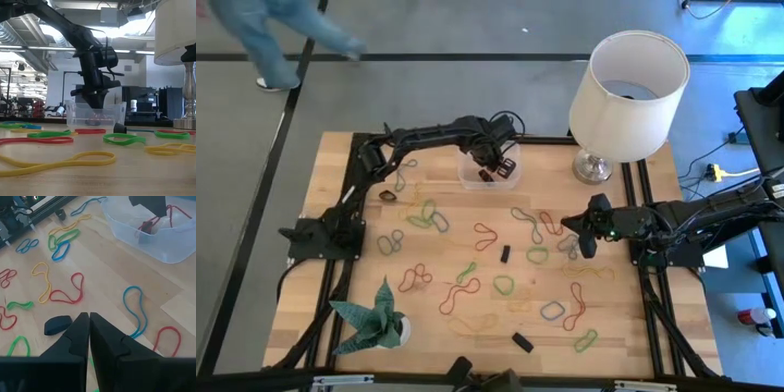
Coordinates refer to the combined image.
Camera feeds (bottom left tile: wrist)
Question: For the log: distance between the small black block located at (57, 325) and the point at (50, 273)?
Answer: 16.4 cm

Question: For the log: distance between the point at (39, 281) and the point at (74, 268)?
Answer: 9.1 cm

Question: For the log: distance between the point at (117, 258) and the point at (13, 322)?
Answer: 25.8 cm

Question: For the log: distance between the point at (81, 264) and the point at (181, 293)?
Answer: 20.9 cm

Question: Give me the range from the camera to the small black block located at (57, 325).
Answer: 29.8 cm

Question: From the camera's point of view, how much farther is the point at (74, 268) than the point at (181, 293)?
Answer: 11.3 cm

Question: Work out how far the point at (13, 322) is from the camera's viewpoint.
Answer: 35.5 cm

